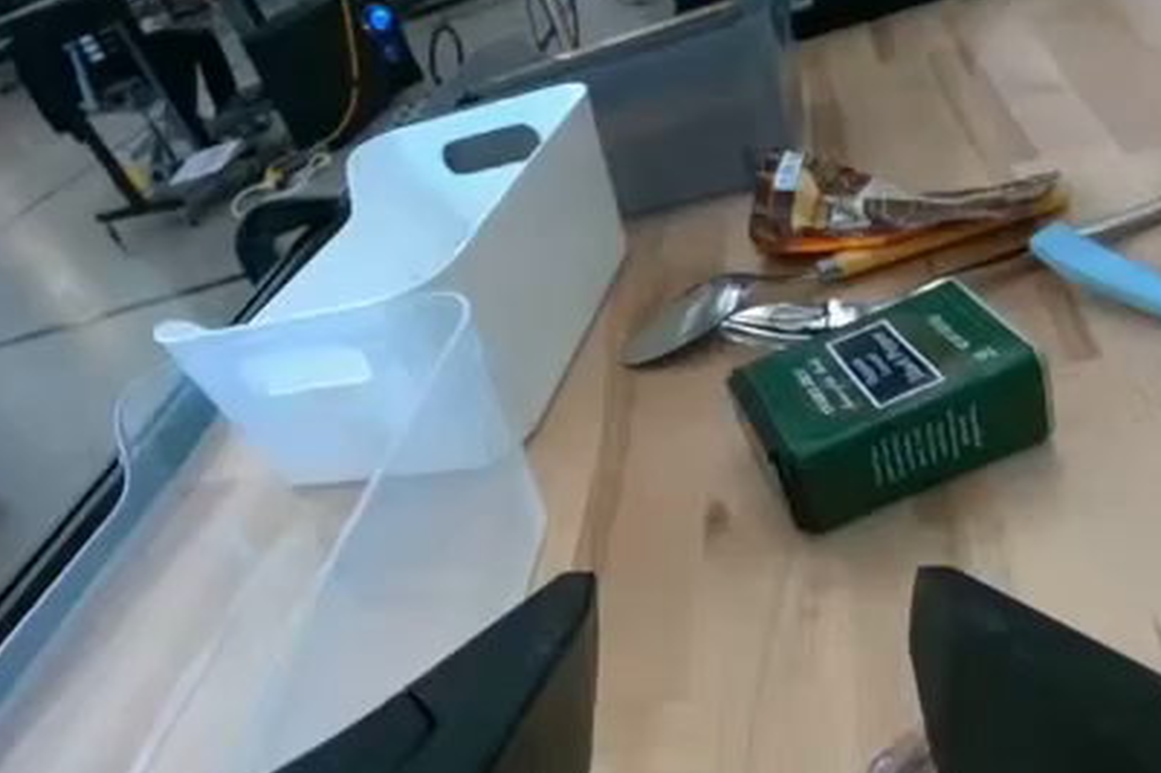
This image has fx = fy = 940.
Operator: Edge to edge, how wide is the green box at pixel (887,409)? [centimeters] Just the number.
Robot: 8
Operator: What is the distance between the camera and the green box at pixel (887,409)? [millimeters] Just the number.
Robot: 264
